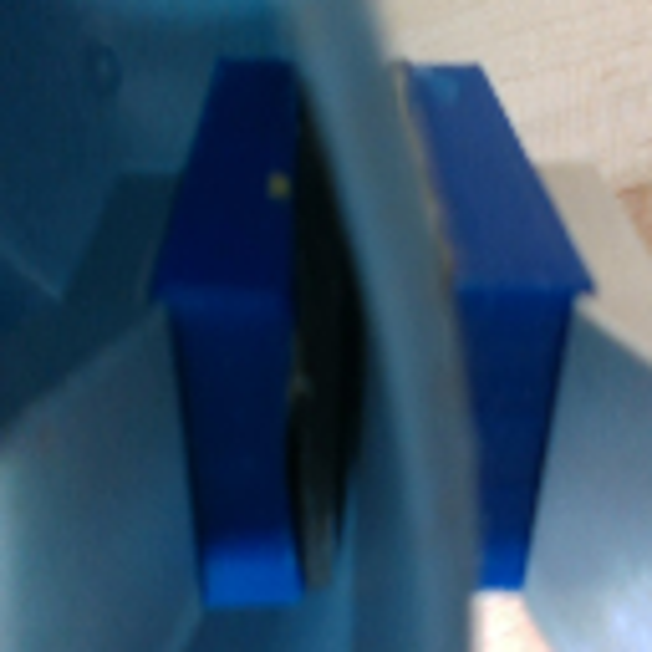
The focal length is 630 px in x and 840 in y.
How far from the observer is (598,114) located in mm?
143

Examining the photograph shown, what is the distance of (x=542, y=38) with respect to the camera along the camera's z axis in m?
0.14

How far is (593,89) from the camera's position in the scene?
5.55 inches

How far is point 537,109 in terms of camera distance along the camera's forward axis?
14.1 cm

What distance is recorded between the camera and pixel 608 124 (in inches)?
5.67

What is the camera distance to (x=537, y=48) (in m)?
0.14

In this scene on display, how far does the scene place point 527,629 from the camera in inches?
7.04

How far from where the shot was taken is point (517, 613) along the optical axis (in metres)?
0.18
